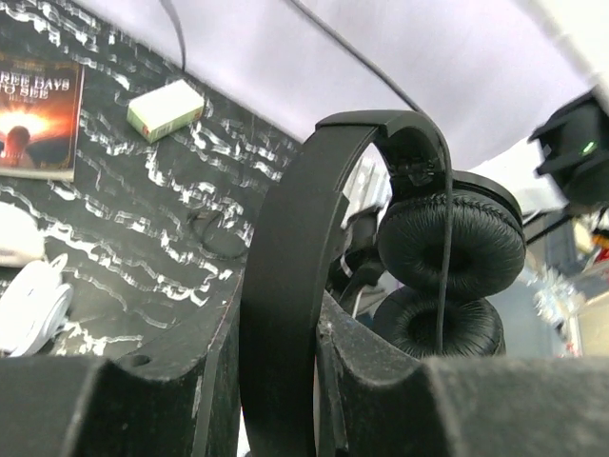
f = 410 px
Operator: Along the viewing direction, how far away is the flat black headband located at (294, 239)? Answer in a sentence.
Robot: The camera is 4.2 inches from the flat black headband located at (294, 239).
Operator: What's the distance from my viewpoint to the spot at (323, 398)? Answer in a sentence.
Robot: The camera is 3.4 inches from the spot at (323, 398).
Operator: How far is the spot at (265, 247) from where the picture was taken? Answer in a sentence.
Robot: It's about 4.3 inches away.
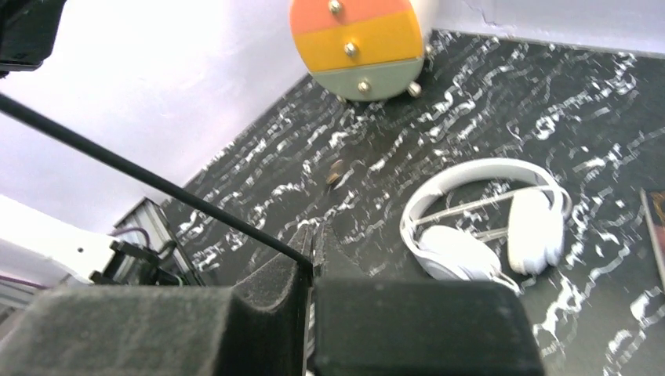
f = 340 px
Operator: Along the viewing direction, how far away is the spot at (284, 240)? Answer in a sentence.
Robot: The camera is 22.2 inches from the spot at (284, 240).
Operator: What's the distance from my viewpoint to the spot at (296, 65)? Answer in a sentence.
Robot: The camera is 35.3 inches from the spot at (296, 65).
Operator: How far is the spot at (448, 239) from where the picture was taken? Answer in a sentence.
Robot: It's about 14.5 inches away.
